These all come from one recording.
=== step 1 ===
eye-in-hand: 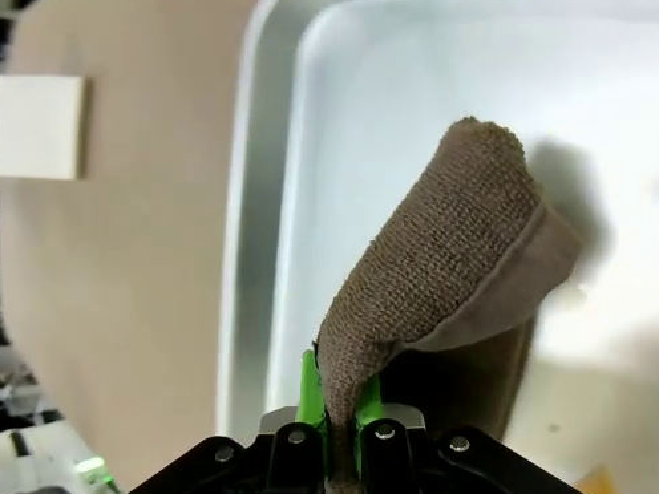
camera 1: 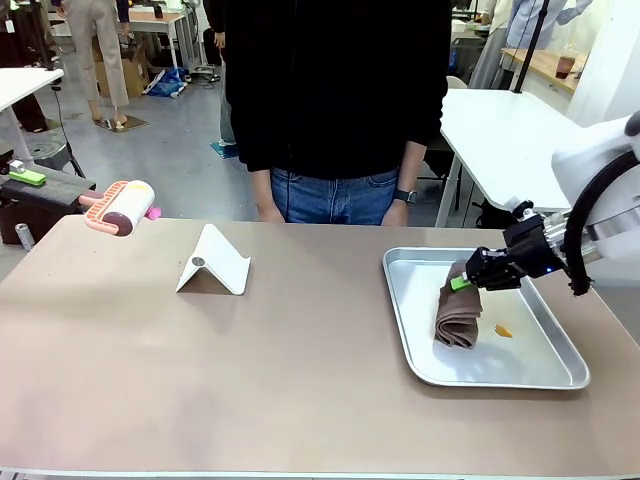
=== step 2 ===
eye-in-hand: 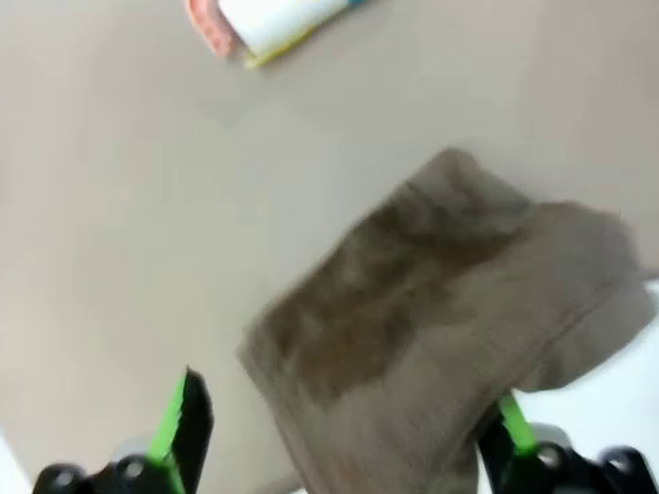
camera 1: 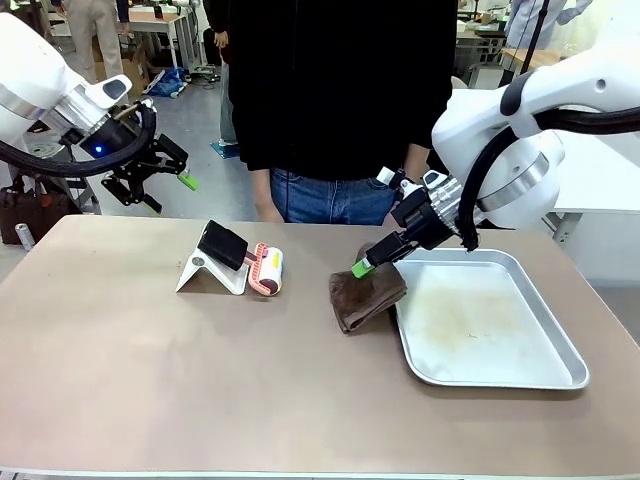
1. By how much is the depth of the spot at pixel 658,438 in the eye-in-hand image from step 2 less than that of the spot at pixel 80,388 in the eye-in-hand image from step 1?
306 millimeters
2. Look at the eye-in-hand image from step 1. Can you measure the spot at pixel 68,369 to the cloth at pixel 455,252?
roughly 567 millimeters
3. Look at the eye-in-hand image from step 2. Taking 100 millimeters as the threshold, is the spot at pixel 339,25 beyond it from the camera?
yes
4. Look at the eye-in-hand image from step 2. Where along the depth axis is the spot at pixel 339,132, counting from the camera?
roughly 231 millimeters
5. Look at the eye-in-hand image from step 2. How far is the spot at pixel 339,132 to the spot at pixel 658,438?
roughly 234 millimeters
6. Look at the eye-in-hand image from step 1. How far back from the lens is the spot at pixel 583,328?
roughly 165 millimeters
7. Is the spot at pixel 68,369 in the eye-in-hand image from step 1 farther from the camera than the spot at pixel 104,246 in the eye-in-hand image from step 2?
yes
